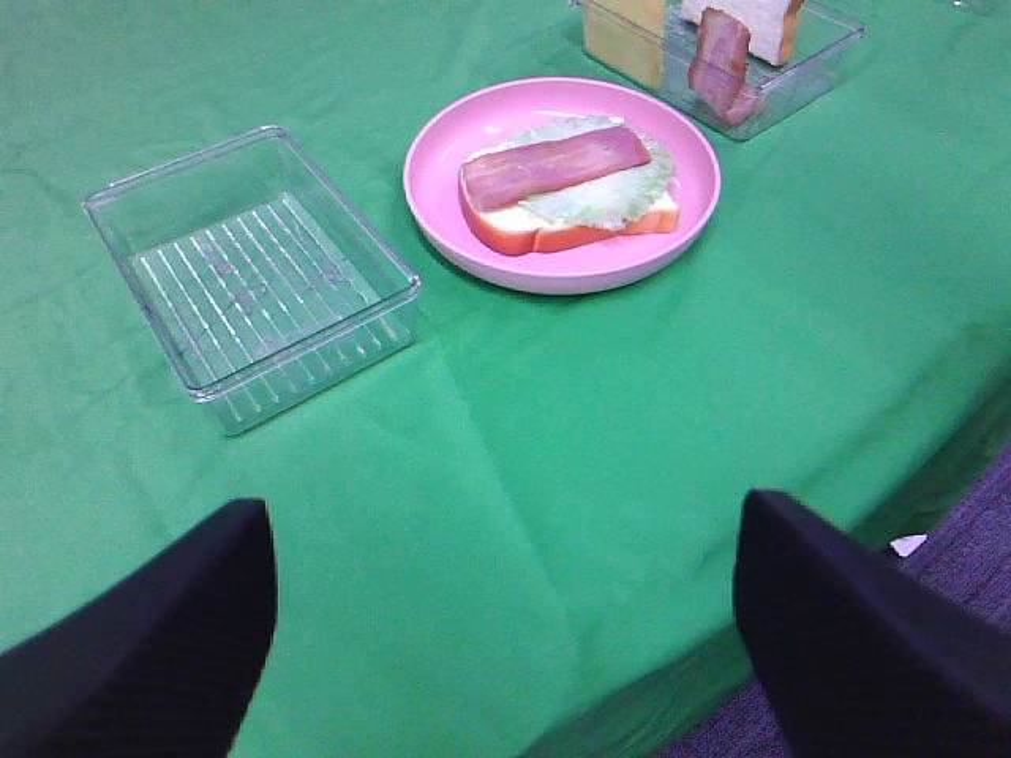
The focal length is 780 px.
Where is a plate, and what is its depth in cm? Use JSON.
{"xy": [482, 119], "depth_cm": 57.9}
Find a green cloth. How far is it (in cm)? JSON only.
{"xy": [503, 509], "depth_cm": 39.5}
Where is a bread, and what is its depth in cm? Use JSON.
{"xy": [774, 27], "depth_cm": 62.9}
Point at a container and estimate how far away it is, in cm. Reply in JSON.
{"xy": [269, 288], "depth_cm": 49.7}
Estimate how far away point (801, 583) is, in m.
0.099
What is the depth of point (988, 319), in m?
0.473
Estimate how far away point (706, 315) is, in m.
0.477
